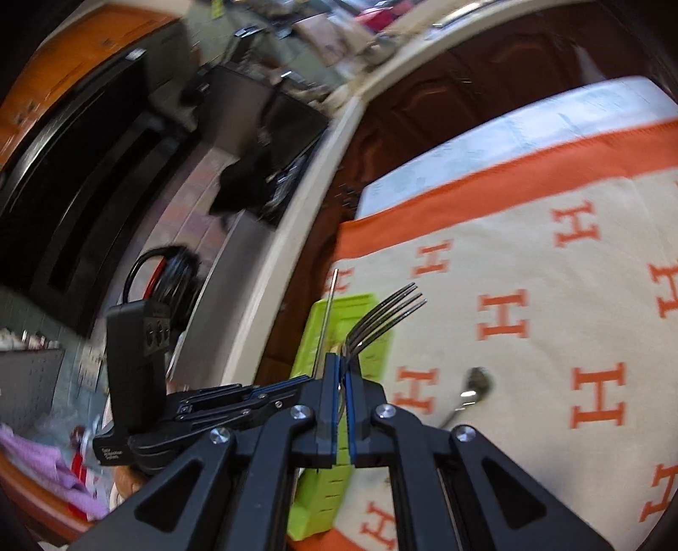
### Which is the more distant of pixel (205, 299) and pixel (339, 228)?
pixel (339, 228)

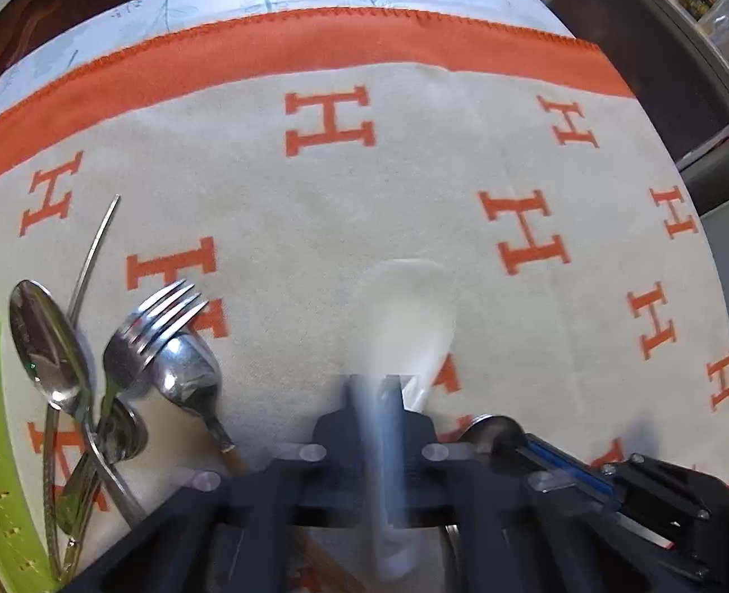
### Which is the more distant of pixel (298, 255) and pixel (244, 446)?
pixel (298, 255)

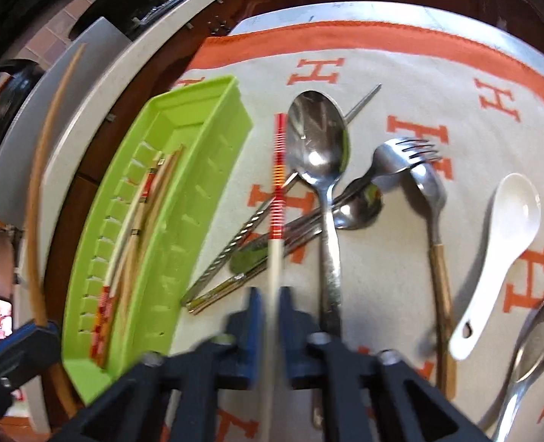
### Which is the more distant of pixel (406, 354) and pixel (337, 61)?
pixel (337, 61)

